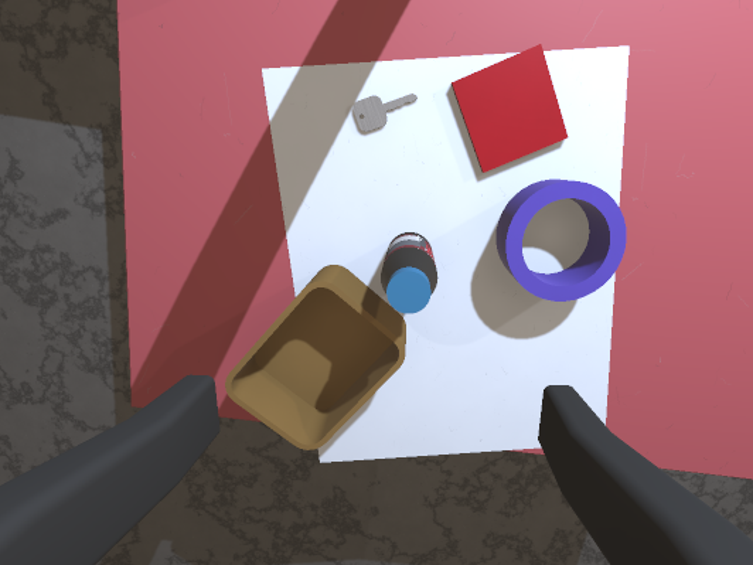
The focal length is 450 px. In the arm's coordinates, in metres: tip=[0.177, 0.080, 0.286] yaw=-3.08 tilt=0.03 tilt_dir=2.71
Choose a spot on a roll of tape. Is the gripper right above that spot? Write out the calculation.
Roll of tape: at (593, 255)
Going straight down, the gripper lands at: (400, 258)
Offset right in the image ≈ 0.176 m
Offset up in the image ≈ -0.008 m
Image right, in the arm's axes = (cos(yaw), sin(yaw)) = (cos(-3.08), sin(-3.08)) = (-0.998, -0.062)
Image up, in the arm's axes = (-sin(yaw), cos(yaw)) = (0.062, -0.998)
Move = offset right × image right + offset up × image up = 0.176 × (-0.998, -0.062) + (-0.008) × (0.062, -0.998) = (-0.176, -0.003) m
New position = tip + move = (0.177, 0.080) + (-0.176, -0.003) = (0.001, 0.077) m
Distance to move = √((-0.176)² + (-0.003)²) = 0.176 m
Lined up (within 0.02 m)? 0.176 ≥ 0.02, so no
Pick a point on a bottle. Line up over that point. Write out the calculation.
Bottle: at (409, 281)
Going straight down, the gripper lands at: (400, 258)
Offset right in the image ≈ 0.007 m
Offset up in the image ≈ -0.008 m
Image right, in the arm's axes = (cos(yaw), sin(yaw)) = (cos(-3.08), sin(-3.08)) = (-0.998, -0.062)
Image up, in the arm's axes = (-sin(yaw), cos(yaw)) = (0.062, -0.998)
Move = offset right × image right + offset up × image up = 0.007 × (-0.998, -0.062) + (-0.008) × (0.062, -0.998) = (-0.007, 0.008) m
New position = tip + move = (0.177, 0.080) + (-0.007, 0.008) = (0.170, 0.088) m
Distance to move = √((-0.007)² + 0.008²) = 0.011 m
Lined up before the move (within 0.02 m)? 0.011 < 0.02, so yes
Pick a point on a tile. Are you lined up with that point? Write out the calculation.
Tile: at (510, 108)
Going straight down, the gripper lands at: (400, 258)
Offset right in the image ≈ 0.090 m
Offset up in the image ≈ 0.117 m
Image right, in the arm's axes = (cos(yaw), sin(yaw)) = (cos(-3.08), sin(-3.08)) = (-0.998, -0.062)
Image up, in the arm's axes = (-sin(yaw), cos(yaw)) = (0.062, -0.998)
Move = offset right × image right + offset up × image up = 0.090 × (-0.998, -0.062) + 0.117 × (0.062, -0.998) = (-0.083, -0.122) m
New position = tip + move = (0.177, 0.080) + (-0.083, -0.122) = (0.094, -0.042) m
Distance to move = √((-0.083)² + (-0.122)²) = 0.148 m
Lined up (within 0.02 m)? 0.148 ≥ 0.02, so no
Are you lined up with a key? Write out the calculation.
Key: at (377, 111)
Going straight down, the gripper lands at: (400, 258)
Offset right in the image ≈ -0.025 m
Offset up in the image ≈ 0.111 m
Image right, in the arm's axes = (cos(yaw), sin(yaw)) = (cos(-3.08), sin(-3.08)) = (-0.998, -0.062)
Image up, in the arm's axes = (-sin(yaw), cos(yaw)) = (0.062, -0.998)
Move = offset right × image right + offset up × image up = -0.025 × (-0.998, -0.062) + 0.111 × (0.062, -0.998) = (0.032, -0.109) m
New position = tip + move = (0.177, 0.080) + (0.032, -0.109) = (0.209, -0.029) m
Distance to move = √(0.032² + (-0.109)²) = 0.114 m
Lined up (within 0.02 m)? 0.114 ≥ 0.02, so no
